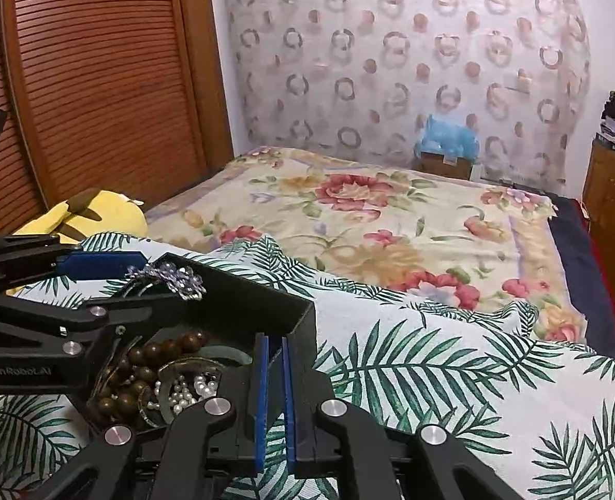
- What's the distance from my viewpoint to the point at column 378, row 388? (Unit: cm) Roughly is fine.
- Maybe 19 centimeters.
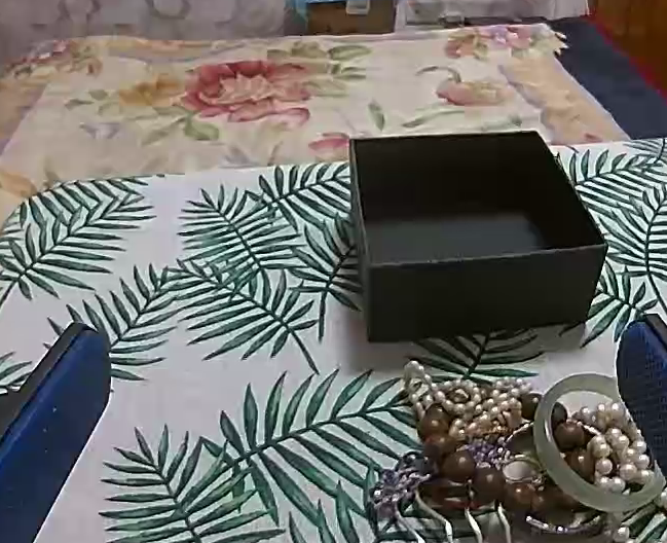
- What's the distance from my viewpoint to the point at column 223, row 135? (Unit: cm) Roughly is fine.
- Maybe 112 centimeters.
